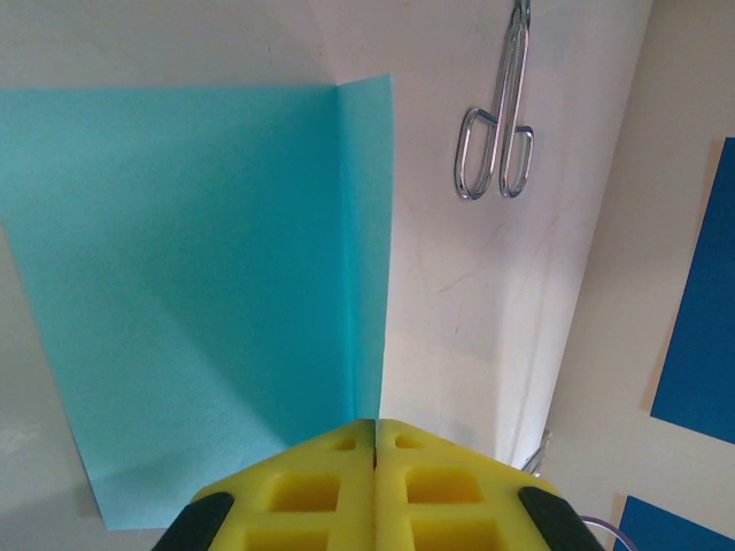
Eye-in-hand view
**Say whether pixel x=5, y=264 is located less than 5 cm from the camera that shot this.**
no

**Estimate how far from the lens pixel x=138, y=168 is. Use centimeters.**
~9.9 cm

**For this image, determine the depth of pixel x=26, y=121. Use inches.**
~3.2 in

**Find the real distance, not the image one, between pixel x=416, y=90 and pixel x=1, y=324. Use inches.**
~6.2 in

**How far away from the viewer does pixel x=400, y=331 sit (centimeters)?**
~22.0 cm

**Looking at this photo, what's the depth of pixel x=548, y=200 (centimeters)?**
~39.7 cm

